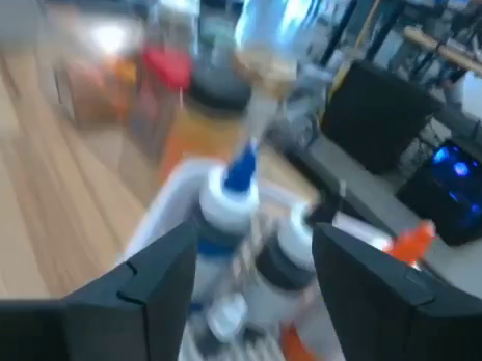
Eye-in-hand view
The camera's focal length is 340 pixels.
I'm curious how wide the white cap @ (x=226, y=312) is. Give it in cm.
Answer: Looks like 2.4 centimeters.
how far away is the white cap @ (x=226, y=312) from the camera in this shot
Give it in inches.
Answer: 7.2 inches from the camera.
